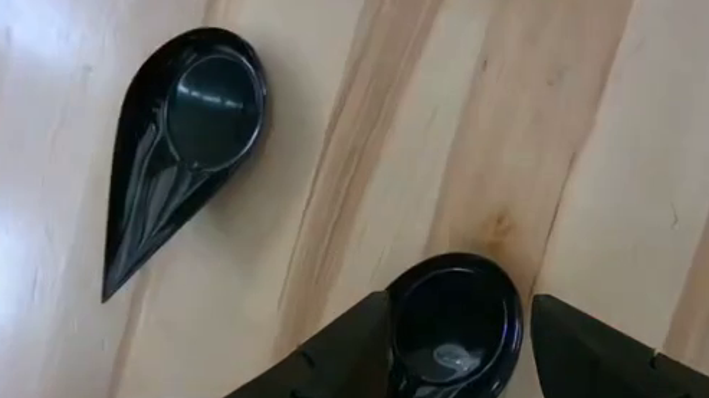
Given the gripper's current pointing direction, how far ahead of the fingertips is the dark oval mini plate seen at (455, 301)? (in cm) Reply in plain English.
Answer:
Looking down the gripper's axis, the fingertips are behind the dark oval mini plate seen at (455, 301) by 3.7 cm.
